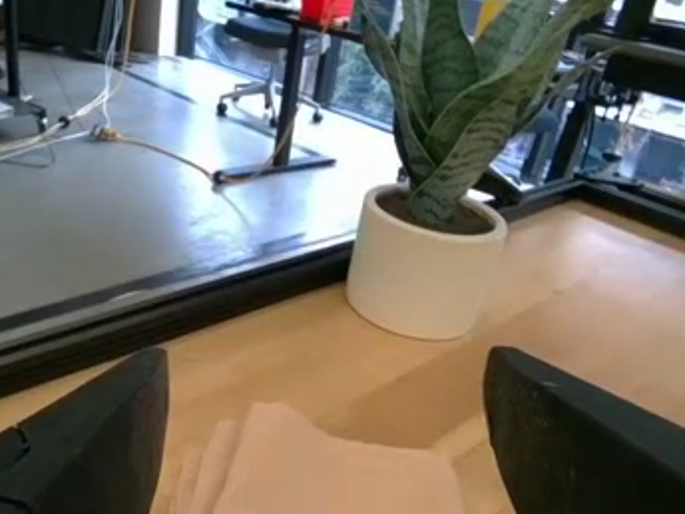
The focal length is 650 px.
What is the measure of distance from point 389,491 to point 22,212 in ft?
7.799

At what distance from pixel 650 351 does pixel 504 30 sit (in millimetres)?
251

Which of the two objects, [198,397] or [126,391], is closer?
[126,391]

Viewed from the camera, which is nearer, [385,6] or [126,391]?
[126,391]

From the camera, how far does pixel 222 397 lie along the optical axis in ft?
1.118

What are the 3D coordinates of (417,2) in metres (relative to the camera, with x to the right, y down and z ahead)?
(0.046, -0.161, 0.421)

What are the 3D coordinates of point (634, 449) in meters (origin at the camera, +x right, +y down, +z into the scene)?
(0.031, 0.021, 0.073)

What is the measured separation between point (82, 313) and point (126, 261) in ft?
6.240

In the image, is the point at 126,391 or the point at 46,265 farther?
the point at 46,265

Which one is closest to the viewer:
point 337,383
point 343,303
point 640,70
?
point 337,383

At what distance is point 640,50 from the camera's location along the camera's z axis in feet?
3.681

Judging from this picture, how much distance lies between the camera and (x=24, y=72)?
3974 mm

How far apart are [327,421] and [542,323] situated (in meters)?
0.220

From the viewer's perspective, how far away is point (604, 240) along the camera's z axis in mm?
689

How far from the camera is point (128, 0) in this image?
4.298 meters

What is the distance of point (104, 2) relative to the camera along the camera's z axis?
13.308 ft

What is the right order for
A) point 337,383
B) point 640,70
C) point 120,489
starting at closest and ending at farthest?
point 120,489, point 337,383, point 640,70

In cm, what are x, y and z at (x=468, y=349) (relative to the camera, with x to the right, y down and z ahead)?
(8.2, 6.2, 44.1)

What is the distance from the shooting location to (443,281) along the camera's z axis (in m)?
0.419

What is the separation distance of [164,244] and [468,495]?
2.149 meters

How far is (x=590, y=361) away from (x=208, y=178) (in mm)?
2705

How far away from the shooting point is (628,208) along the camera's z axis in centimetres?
78.1

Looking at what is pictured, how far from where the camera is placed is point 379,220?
426 mm
